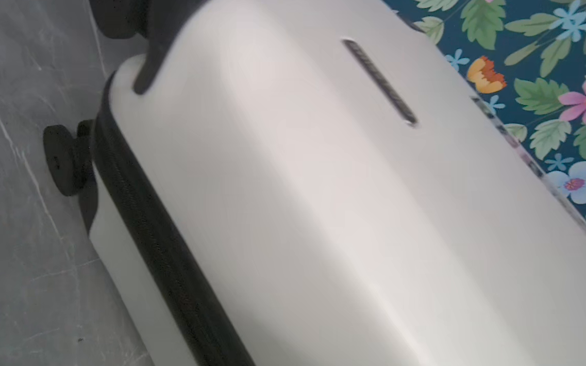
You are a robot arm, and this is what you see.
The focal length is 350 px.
How far off is pixel (272, 198) from whoever took this picture (inches)?
Answer: 4.9 inches
Pixel (142, 252) or pixel (231, 81): which one is nearer the camera?
Answer: pixel (231, 81)
How much distance separates the camera from pixel (290, 260) (inches)?
Answer: 4.9 inches
